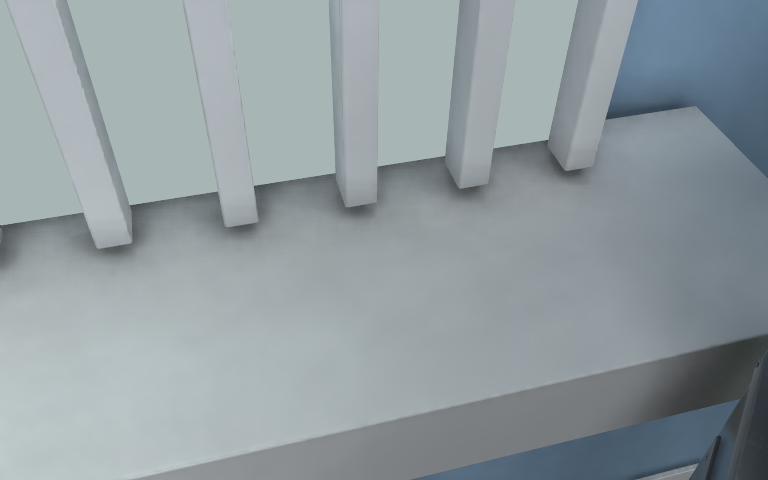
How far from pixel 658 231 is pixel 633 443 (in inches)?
28.16

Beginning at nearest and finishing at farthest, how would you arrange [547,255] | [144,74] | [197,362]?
[197,362]
[144,74]
[547,255]

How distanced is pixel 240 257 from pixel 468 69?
201 millimetres

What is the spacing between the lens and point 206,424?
413 mm

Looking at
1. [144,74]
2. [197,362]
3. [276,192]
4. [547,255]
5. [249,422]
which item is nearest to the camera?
[249,422]

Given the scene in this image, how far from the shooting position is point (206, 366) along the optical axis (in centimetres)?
44.2

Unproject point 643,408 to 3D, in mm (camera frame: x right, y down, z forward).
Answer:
(175, 114, 493)

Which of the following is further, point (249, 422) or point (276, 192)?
point (276, 192)

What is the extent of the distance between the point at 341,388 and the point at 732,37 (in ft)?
1.487

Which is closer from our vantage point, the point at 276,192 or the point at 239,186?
the point at 239,186

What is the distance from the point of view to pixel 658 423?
111.5 centimetres

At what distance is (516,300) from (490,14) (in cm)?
18.3

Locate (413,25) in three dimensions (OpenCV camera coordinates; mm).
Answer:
(20, -147, 502)

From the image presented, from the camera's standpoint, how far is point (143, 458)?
398 mm

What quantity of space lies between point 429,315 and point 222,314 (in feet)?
0.438

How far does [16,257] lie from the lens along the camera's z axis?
504 mm

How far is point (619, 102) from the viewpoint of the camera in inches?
25.09

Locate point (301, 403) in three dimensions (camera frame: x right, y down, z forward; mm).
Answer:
(-48, 95, 424)

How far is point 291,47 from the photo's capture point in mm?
489

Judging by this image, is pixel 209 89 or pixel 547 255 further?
pixel 547 255

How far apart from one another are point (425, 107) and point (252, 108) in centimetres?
13.0

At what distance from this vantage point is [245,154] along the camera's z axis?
1.553ft

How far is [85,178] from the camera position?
454 mm
